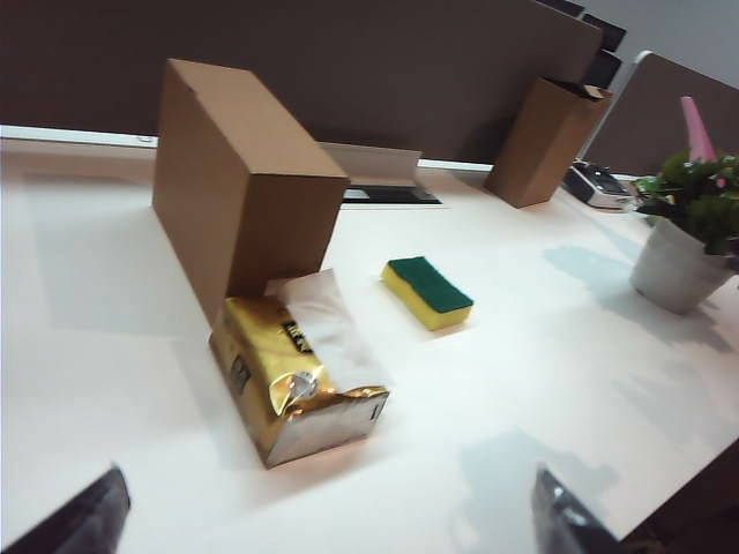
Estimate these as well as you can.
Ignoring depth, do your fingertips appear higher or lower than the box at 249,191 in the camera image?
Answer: lower
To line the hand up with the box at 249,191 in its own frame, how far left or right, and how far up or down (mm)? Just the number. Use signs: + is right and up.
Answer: (-94, -58)
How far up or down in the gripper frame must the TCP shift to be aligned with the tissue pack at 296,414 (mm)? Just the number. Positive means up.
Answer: -192
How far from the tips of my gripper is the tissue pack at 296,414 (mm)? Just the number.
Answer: 296
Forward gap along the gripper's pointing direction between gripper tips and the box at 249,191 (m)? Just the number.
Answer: 0.323
